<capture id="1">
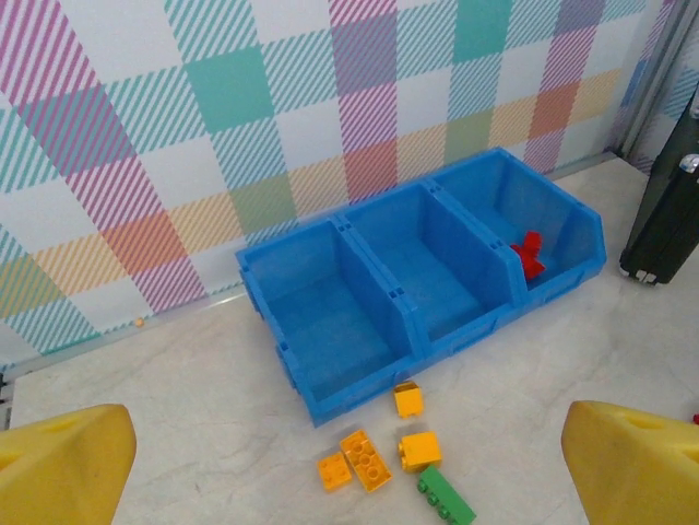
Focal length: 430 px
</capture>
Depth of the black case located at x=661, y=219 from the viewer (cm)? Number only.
54.6

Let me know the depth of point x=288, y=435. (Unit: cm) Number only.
52.6

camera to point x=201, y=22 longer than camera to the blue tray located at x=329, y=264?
No.

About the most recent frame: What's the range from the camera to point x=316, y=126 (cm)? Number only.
58.4

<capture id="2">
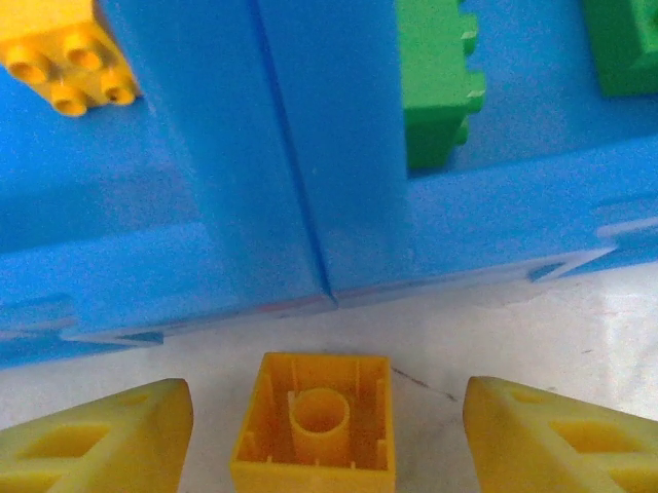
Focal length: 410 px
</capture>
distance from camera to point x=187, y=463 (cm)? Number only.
10.6

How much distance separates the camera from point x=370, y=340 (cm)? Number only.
10.9

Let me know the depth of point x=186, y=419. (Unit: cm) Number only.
9.1

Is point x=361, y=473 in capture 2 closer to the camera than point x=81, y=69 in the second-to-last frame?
Yes.

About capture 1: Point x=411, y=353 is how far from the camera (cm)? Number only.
52.0

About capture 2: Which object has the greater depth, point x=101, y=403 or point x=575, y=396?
point x=575, y=396

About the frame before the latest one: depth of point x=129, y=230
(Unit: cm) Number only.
57.7

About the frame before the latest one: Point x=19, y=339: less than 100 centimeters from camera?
Yes.

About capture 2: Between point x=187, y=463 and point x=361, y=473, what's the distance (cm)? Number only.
5.6

